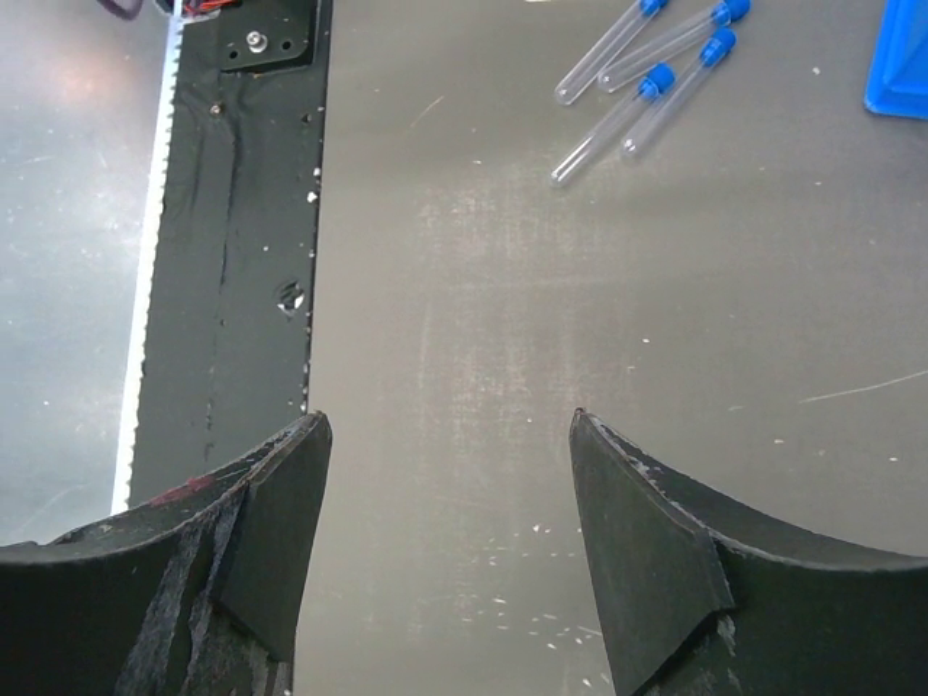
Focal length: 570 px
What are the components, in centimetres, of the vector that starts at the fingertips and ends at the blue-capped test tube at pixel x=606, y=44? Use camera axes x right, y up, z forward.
[8.7, 19.9, 17.8]
